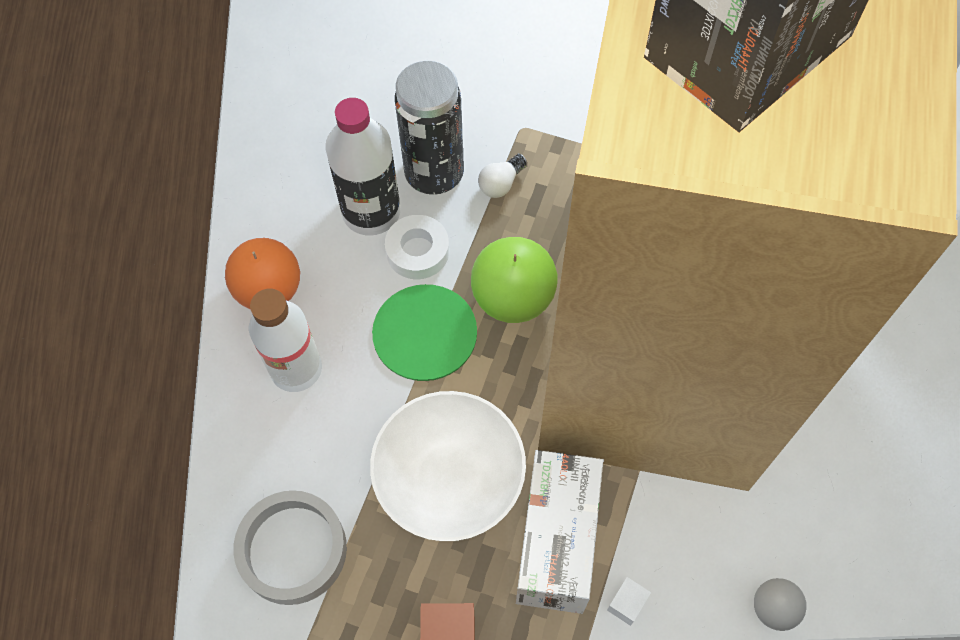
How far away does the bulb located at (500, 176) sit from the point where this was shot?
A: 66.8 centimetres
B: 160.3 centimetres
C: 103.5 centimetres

C

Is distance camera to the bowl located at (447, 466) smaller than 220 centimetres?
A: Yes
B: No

A

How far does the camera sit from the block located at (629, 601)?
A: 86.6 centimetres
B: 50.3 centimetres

A

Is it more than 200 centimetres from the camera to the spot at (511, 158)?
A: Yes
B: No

B

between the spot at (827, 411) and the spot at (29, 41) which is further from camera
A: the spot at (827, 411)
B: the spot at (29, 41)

B

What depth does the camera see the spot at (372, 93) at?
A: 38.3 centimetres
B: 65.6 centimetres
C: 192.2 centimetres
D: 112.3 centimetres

D

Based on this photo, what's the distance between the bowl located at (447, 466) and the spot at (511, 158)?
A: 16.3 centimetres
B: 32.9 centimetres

B

